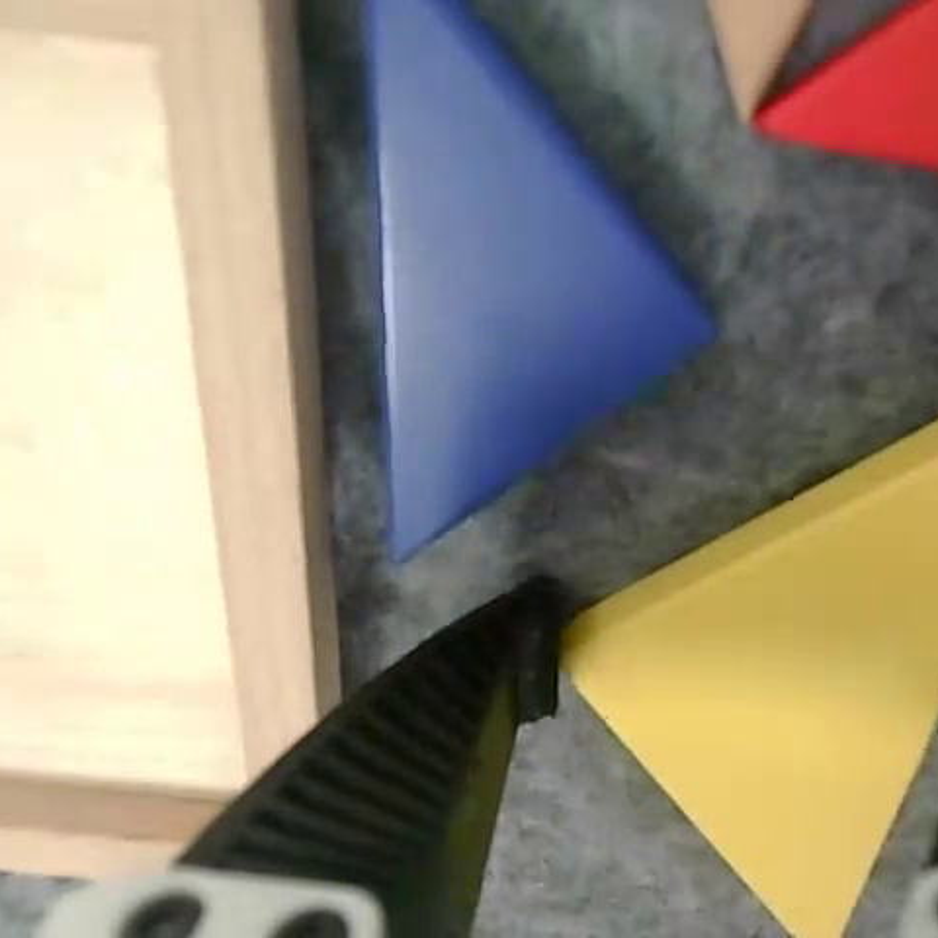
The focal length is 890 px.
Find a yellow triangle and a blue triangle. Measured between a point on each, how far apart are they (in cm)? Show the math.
Yellow triangle: at (776, 673), depth ≈ 11.1 cm
Blue triangle: at (534, 303), depth ≈ 9.1 cm
Offset in the image plane ≈ 5.1 cm
Depth offset = 11.1 − 9.1 = 2.0 cm
Total distance = √(offset in the image plane² + depth offset²) = √(5.1² + 2.0²) = 5.5 cm
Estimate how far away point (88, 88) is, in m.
0.085
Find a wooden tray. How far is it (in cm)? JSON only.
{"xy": [161, 634], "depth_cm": 11.9}
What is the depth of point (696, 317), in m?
0.090
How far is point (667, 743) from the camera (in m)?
0.117
